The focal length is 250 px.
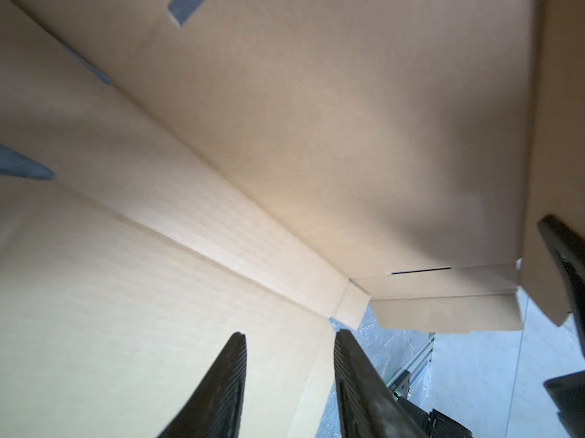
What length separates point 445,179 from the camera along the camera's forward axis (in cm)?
14.3

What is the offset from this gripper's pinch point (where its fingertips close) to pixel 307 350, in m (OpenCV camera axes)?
(0.015, 0.078, 0.158)

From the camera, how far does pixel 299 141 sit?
0.132 metres

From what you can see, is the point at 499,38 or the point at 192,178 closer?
the point at 499,38

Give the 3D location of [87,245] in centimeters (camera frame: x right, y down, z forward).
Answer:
(-9.9, 1.2, 11.8)

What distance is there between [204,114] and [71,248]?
86 mm

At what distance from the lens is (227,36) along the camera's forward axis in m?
0.093

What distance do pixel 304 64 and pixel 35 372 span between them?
0.563 ft

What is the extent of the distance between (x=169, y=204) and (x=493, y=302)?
32.1 cm

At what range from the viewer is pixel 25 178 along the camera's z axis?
0.101 m

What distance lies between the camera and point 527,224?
0.547 ft

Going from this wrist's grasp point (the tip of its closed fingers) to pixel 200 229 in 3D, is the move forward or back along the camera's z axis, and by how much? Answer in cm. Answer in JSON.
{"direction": "forward", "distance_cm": 5.5}

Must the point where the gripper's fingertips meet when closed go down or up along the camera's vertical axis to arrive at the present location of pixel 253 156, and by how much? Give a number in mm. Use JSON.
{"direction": "up", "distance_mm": 82}

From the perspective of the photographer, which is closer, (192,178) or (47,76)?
(47,76)

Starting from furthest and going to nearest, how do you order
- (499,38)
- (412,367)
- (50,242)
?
1. (412,367)
2. (50,242)
3. (499,38)

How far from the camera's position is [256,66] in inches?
3.98

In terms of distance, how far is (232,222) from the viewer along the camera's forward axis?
0.547 ft

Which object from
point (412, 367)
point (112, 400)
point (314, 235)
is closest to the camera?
point (112, 400)

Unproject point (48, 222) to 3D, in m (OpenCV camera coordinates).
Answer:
(-0.108, 0.001, 0.108)

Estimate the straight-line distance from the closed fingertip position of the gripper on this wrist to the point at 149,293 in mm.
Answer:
90

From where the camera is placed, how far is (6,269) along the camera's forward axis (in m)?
0.102

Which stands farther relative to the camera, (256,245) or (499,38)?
(256,245)

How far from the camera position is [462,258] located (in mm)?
215

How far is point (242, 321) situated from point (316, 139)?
0.441 feet

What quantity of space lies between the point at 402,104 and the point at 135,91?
127mm

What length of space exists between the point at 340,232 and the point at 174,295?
0.415ft

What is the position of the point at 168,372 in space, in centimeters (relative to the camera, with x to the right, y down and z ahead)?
(-7.6, 8.8, 15.3)
